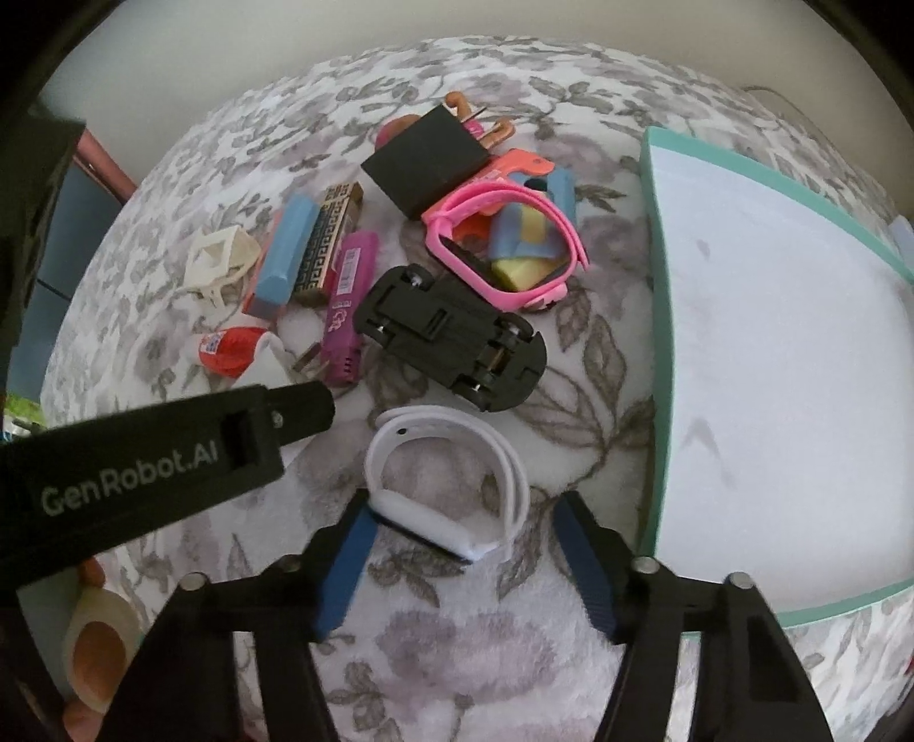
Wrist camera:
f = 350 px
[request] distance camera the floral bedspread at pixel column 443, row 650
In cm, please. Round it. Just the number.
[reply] 11
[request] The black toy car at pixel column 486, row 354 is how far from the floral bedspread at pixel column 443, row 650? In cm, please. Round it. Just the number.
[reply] 11
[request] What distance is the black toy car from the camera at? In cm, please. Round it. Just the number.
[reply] 12
